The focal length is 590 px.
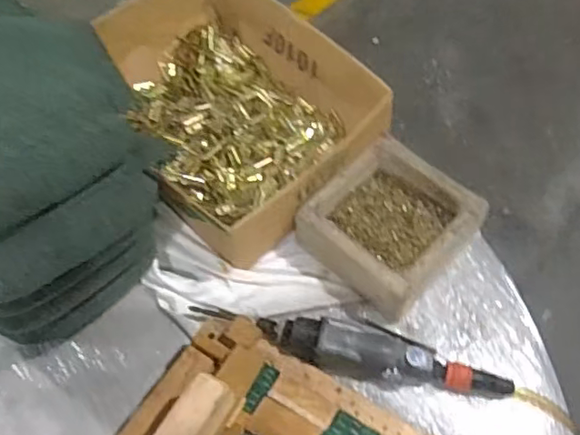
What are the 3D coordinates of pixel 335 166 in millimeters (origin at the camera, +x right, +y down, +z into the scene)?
(54, -62, 720)

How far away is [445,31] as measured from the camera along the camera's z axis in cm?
216.8

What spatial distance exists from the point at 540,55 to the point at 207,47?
5.147ft

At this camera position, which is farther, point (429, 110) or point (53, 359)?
point (429, 110)

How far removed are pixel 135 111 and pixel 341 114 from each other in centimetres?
28.9

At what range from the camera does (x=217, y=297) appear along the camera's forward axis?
0.705 m

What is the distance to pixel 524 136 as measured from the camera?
6.319ft

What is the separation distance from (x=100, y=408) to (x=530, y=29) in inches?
82.07

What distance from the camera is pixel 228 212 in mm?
756

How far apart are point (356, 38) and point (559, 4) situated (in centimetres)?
83.9

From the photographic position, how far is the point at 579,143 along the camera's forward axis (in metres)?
1.948

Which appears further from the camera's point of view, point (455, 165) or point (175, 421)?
point (455, 165)

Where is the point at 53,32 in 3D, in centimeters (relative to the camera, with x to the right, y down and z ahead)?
(-23.5, -18.4, 59.1)

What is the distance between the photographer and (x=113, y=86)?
56.5cm

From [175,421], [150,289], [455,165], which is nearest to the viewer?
[175,421]

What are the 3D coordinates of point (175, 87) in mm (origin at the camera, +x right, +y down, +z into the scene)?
(-171, -192, 884)

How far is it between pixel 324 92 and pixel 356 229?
0.227m

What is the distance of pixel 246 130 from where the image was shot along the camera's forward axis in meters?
0.830

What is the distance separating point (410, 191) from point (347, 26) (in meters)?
1.525

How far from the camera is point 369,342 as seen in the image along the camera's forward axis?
0.670 meters

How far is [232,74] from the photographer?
0.899m

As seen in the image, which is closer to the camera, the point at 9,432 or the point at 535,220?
the point at 9,432

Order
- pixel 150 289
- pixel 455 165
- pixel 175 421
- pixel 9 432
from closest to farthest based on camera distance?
pixel 175 421 → pixel 9 432 → pixel 150 289 → pixel 455 165
